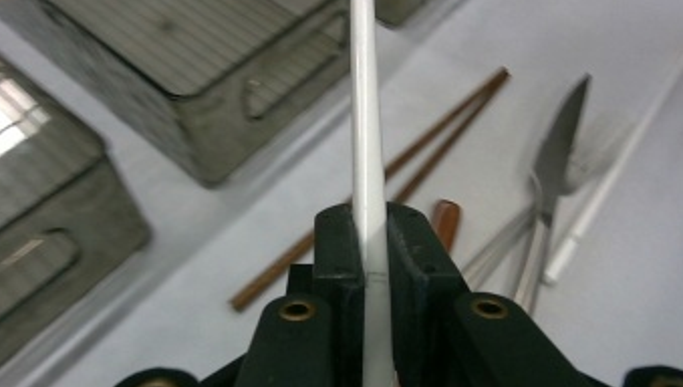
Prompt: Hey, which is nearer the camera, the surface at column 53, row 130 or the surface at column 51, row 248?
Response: surface at column 51, row 248

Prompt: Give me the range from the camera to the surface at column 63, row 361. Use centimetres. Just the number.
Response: 19.9

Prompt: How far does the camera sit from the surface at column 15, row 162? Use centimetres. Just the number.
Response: 25.1

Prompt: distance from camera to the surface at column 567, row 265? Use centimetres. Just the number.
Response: 24.8

